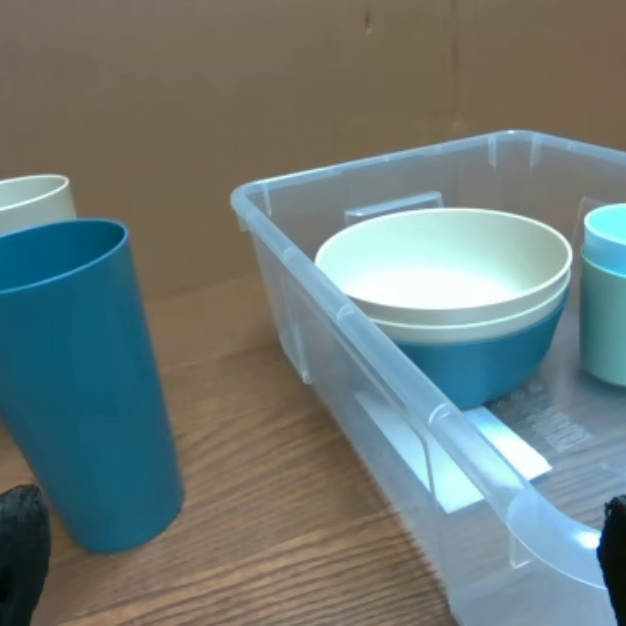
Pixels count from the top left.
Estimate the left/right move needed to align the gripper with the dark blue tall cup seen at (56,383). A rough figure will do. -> Looks like 12cm to the left.
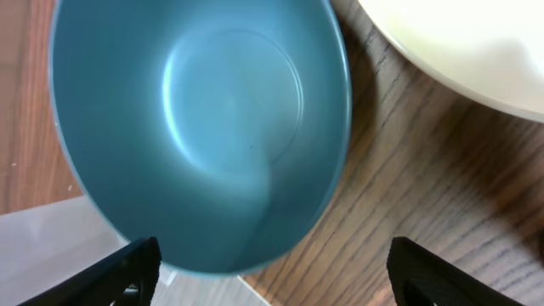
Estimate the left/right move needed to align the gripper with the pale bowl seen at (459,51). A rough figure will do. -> Looks like 9cm to the right.
